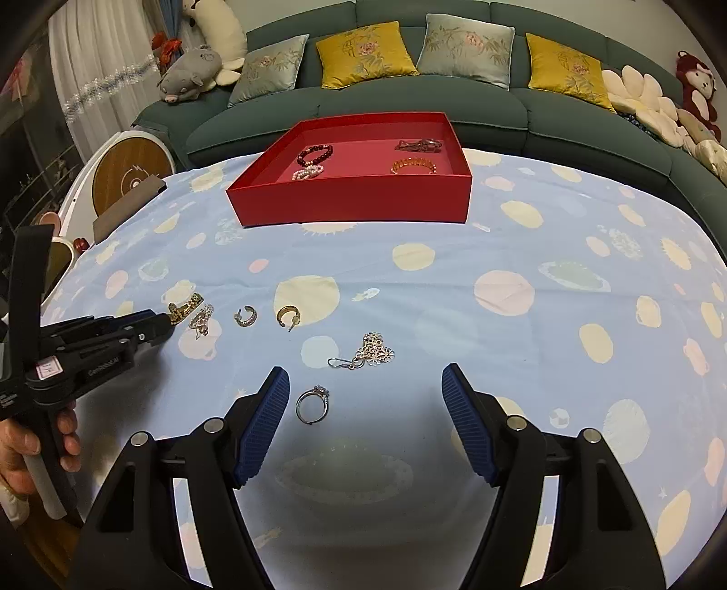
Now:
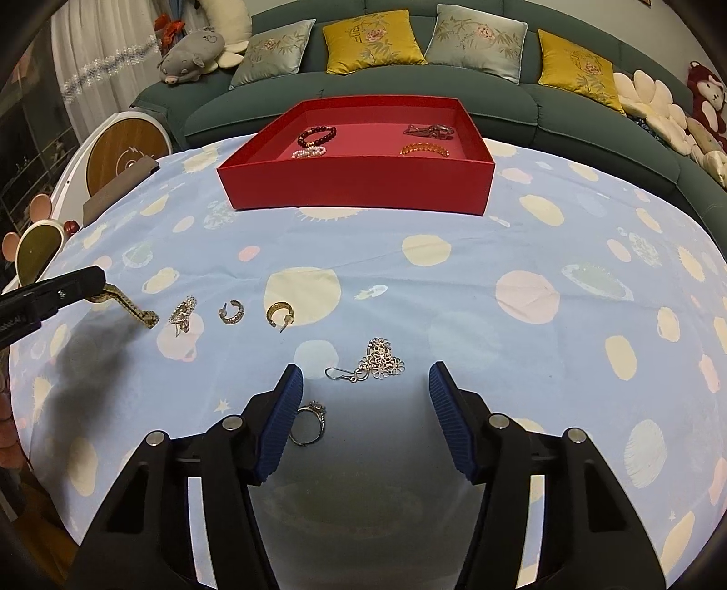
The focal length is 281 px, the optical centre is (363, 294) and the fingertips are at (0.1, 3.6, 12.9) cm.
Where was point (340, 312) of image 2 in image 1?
[339, 313]
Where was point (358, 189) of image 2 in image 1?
[352, 205]
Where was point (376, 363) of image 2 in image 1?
[370, 352]
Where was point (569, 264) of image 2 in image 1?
[545, 262]
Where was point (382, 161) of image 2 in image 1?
[374, 180]
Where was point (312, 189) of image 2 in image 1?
[313, 207]
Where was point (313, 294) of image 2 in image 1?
[316, 298]
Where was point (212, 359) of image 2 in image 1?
[229, 357]
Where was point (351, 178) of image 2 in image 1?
[346, 196]
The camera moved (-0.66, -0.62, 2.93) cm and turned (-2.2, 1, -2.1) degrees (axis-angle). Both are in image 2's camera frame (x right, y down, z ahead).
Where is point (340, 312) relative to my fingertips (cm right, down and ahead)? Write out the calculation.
Same point in image 1: (339, 313)
Lens distortion: small
Without the rotation = (339, 313) rotated by (2.2, -1, 2.1) degrees = (334, 301)
Shift in y = 301 - 312 = -11 px
Pixels from centre = 301 - 294 = 7 px
Depth = (focal length * move down - pixels from centre * move ahead) / shift = (281 * (-0.62) - 7 * 2.93) / (-11) = (-174.22 - 20.51) / (-11) = -194.73 / (-11) = 17.7 cm
Right of the camera = (x - centre x) * depth / focal length = (340 - 363) * 17.7 / 281 = -1.4 cm
Down from the camera = (y - centre y) * depth / focal length = (312 - 294) * 17.7 / 281 = 1.1 cm
Offset = (right, down, depth) - fingertips = (-1.4, 1.1, 17.7) - (0.1, 3.6, 12.9) = (-1.5, -2.5, 4.8) cm
Would closing now pinch that exact spot? no
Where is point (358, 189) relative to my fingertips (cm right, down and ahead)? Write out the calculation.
Same point in image 1: (352, 205)
Lens distortion: small
Without the rotation = (352, 205) rotated by (2.2, -1, 2.1) degrees = (350, 192)
Shift in x = 350 - 358 = -8 px, too small to triangulate
Depth by eye ~ 21.6 cm
Right of the camera ~ -0.4 cm
Down from the camera ~ -8.6 cm
Offset = (right, down, depth) - fingertips = (-0.4, -8.6, 21.6) - (0.1, 3.6, 12.9) = (-0.5, -12.2, 8.7) cm
Would closing now pinch that exact spot? no
